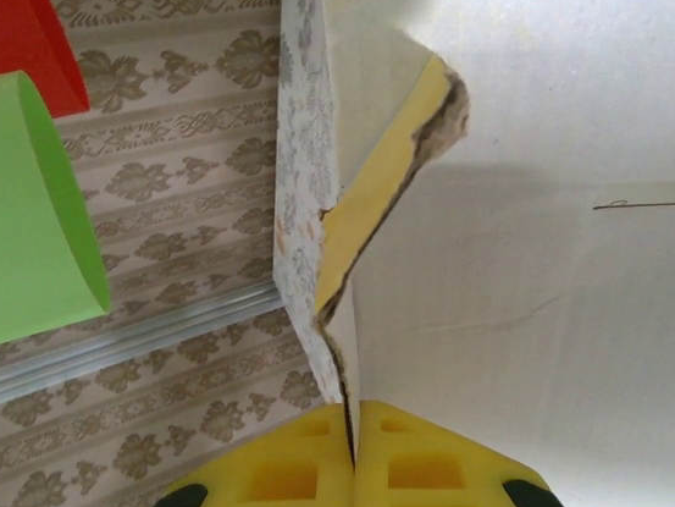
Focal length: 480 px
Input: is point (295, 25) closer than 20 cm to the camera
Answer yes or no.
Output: No
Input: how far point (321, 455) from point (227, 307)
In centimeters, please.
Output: 81.2 cm
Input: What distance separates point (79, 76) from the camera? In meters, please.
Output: 0.264 m
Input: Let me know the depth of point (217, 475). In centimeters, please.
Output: 6.6 cm
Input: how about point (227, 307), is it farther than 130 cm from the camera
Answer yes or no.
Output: No
